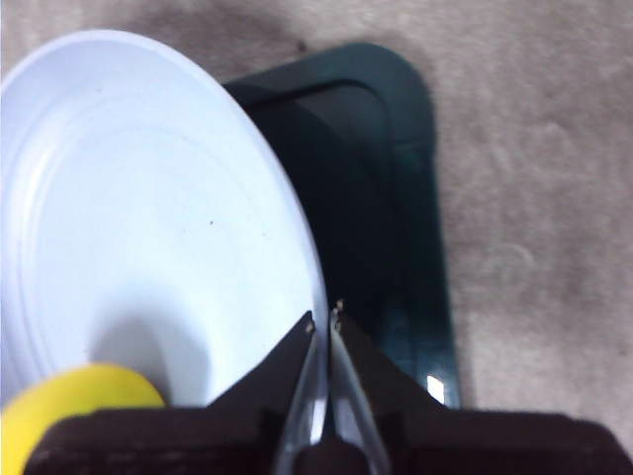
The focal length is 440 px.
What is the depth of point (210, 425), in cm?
5.6
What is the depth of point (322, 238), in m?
0.157
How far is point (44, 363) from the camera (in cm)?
20.4
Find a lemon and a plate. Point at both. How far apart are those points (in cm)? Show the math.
Lemon: pixel (95, 386), depth ≈ 16.1 cm
Plate: pixel (159, 254), depth ≈ 17.6 cm
Gap in the image plane ≈ 5.0 cm
Depth gap = 17.6 - 16.1 = 1.5 cm
Total distance = √(gap in the image plane² + depth gap²) = √(5.0² + 1.5²) = 5.2 cm
